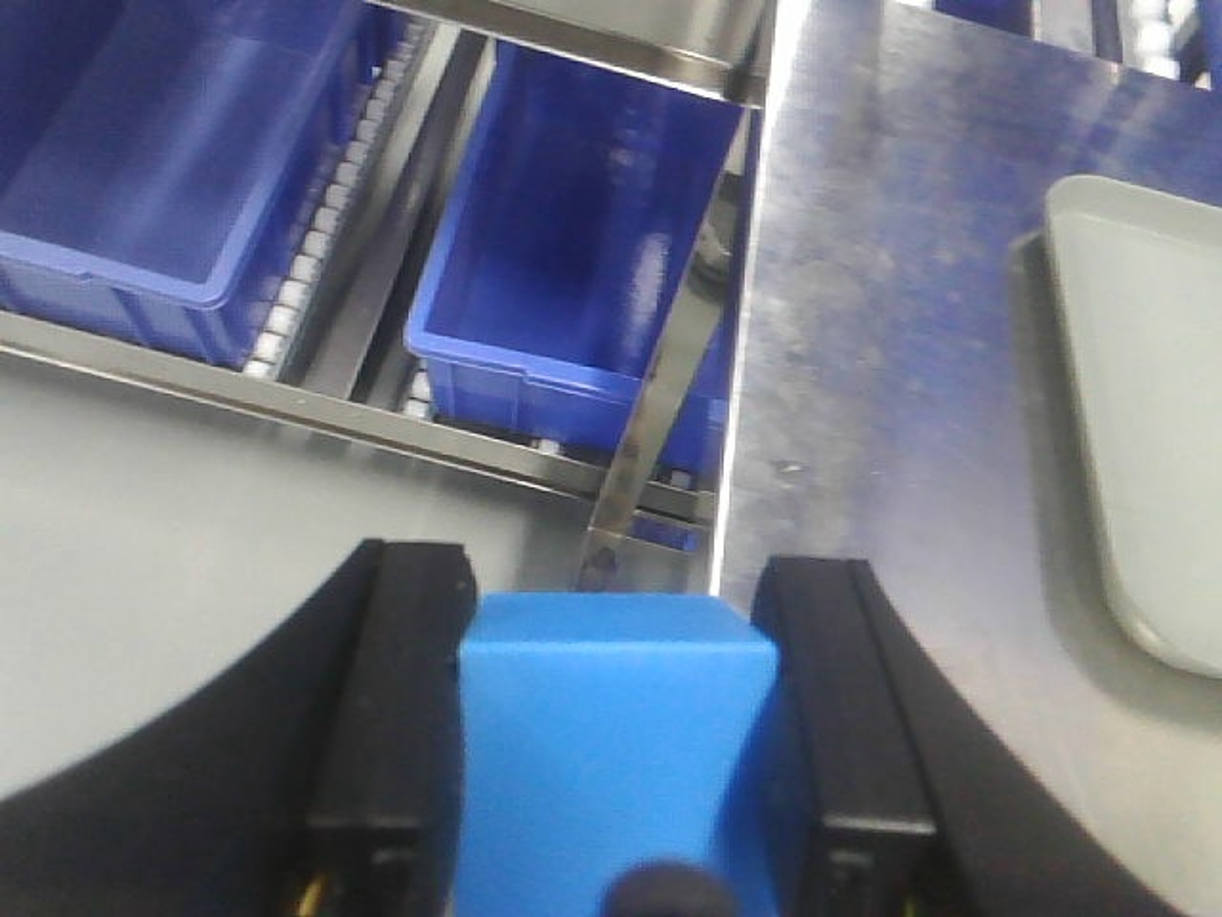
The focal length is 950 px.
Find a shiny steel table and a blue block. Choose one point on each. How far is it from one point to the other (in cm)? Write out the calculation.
Shiny steel table: at (898, 381), depth ~ 36.7 cm
Blue block: at (613, 763), depth ~ 9.9 cm
Difference in the image plane ~ 12.6 cm
Depth difference = 36.7 - 9.9 = 26.8 cm
Total distance = sqrt(difference in the image plane**2 + depth difference**2) = sqrt(12.6**2 + 26.8**2) = 29.6 cm
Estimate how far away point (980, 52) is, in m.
0.50
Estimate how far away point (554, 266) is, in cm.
103.0
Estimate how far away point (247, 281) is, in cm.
87.0
